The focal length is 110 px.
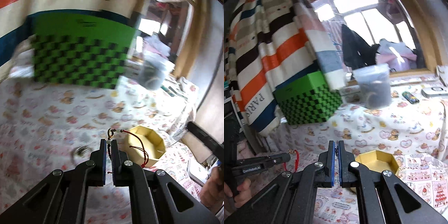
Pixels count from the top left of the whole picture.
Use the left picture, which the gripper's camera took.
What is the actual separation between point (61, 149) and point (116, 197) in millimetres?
162

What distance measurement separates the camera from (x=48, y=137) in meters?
0.226

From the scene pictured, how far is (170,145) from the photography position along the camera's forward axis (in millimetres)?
345

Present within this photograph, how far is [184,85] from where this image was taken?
0.402 metres

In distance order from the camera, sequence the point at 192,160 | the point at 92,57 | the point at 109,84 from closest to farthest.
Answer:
the point at 92,57
the point at 109,84
the point at 192,160

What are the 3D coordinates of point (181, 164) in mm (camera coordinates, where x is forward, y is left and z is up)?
(283, -250, -181)

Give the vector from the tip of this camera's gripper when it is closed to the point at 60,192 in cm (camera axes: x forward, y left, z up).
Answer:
(-8.0, 2.8, -1.6)

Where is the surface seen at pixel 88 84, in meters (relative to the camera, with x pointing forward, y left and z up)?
(0.195, 0.045, 0.052)

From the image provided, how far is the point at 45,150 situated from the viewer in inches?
7.67

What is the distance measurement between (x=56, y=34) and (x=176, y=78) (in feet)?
1.745

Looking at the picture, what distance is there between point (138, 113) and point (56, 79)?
0.238m

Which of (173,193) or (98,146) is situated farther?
(98,146)

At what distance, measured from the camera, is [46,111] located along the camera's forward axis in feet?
0.748

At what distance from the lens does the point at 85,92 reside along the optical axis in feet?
0.745

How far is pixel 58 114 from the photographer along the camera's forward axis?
0.245 metres

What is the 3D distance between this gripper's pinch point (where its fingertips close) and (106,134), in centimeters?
17.4

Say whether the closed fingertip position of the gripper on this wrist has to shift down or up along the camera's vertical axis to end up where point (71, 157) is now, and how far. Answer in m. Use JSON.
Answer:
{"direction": "down", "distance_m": 0.062}

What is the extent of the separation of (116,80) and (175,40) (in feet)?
2.841

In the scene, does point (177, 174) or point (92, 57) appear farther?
point (177, 174)

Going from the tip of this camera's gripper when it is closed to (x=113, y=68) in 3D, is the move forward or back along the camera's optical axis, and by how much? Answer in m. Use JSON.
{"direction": "forward", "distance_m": 0.054}

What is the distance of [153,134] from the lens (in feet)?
1.060

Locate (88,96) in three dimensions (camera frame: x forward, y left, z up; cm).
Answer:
(23.5, 5.3, 3.6)

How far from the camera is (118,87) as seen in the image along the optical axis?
24.1 cm

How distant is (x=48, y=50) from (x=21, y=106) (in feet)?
0.547

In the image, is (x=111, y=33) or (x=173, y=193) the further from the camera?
(x=111, y=33)

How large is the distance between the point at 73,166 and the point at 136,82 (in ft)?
0.866

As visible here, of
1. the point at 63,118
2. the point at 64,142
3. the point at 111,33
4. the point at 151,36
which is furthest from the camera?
the point at 151,36
